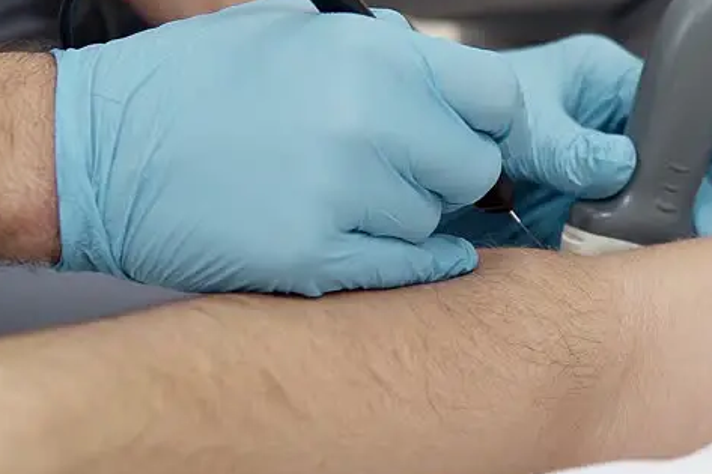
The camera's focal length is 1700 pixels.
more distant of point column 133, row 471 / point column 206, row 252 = point column 206, row 252
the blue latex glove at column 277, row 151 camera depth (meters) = 0.55
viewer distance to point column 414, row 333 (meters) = 0.55
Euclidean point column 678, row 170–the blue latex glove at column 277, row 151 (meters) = 0.16
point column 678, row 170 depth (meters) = 0.62
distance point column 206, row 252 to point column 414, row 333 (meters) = 0.07
